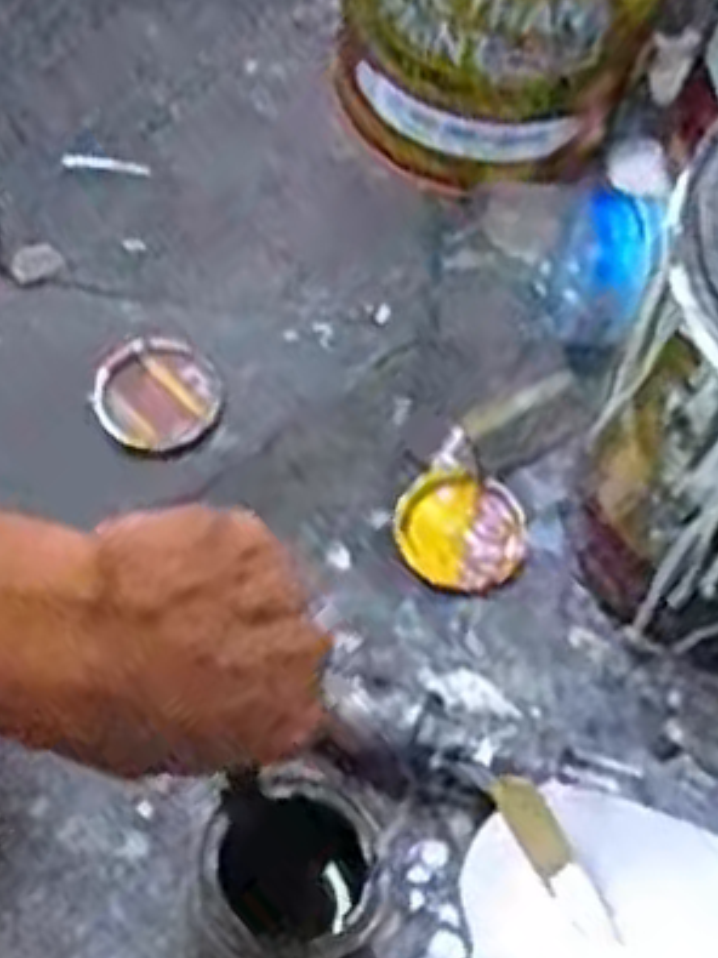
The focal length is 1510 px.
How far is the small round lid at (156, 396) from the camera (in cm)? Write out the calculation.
Edges: (89, 396), (222, 396)
Physical size ~ 6.9 cm
Size in pixels = 222 - 89 = 133 px
Depth = focal length * physical size / size in pixels = 1510 * 6.9 / 133 = 78.3 cm
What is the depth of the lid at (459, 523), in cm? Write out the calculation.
Edges: (392, 532), (527, 533)
Physical size ~ 6.7 cm
Size in pixels = sqrt((527 - 392)**2 + (533 - 532)**2) = 135 px
Depth = focal length * physical size / size in pixels = 1510 * 6.7 / 135 = 74.9 cm
